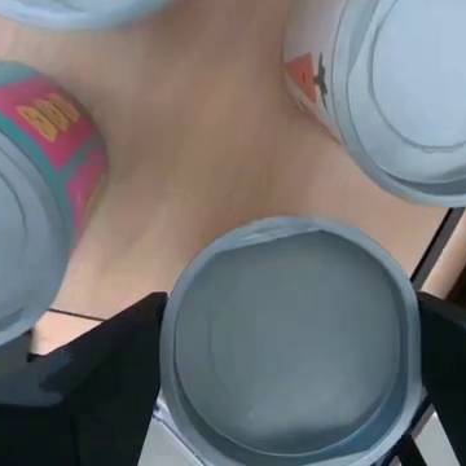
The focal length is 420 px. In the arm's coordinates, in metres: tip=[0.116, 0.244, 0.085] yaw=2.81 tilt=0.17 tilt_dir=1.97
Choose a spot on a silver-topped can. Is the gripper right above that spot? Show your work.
Silver-topped can: at (288, 343)
Spot straight below the gripper: (295, 307)
Offset right in the image ~ -0.002 m
Offset up in the image ~ -0.005 m
Image right, in the arm's axes = (cos(yaw), sin(yaw)) = (cos(2.81), sin(2.81)) = (-0.946, 0.326)
Image up, in the arm's axes = (-sin(yaw), cos(yaw)) = (-0.326, -0.946)
Move = offset right * image right + offset up * image up = -0.002 * (-0.946, 0.326) + (-0.005) * (-0.326, -0.946) = (0.004, 0.004) m
New position = tip + move = (0.116, 0.244) + (0.004, 0.004) = (0.120, 0.248) m
Distance to move = sqrt(0.004**2 + 0.004**2) = 0.006 m
Lined up (within 0.02 m)? 0.006 < 0.02, so yes
